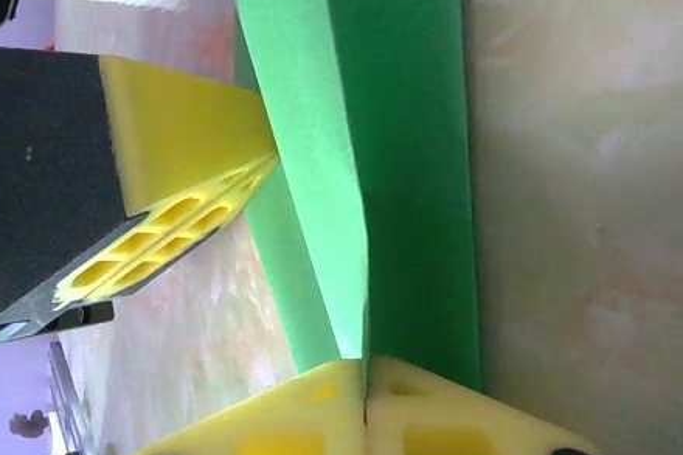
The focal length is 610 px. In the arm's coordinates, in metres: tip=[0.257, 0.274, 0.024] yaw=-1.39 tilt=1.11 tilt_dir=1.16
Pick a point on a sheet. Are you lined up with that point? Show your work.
Sheet: pixel (379, 87)
Going straight down, the gripper lands at: (430, 373)
Error right in the picture ~ 0.006 m (as if seen from straight overhead; perspective puts the point's pixel left of the landing spot)
Error up in the picture ~ 0.046 m
Picture right, in the arm's axes = (cos(yaw), sin(yaw)) = (cos(-1.39), sin(-1.39)) = (0.180, -0.984)
Picture up, in the arm's axes = (-sin(yaw), cos(yaw)) = (0.984, 0.180)
Move = error right * picture right + error up * picture up = 0.006 * (0.180, -0.984) + 0.046 * (0.984, 0.180) = (0.046, 0.002) m
Target = tip + move = (0.257, 0.274) + (0.046, 0.002) = (0.303, 0.276) m
Distance to move = sqrt(0.046**2 + 0.002**2) = 0.046 m
Lined up (within 0.02 m)? 0.046 >= 0.02, so no
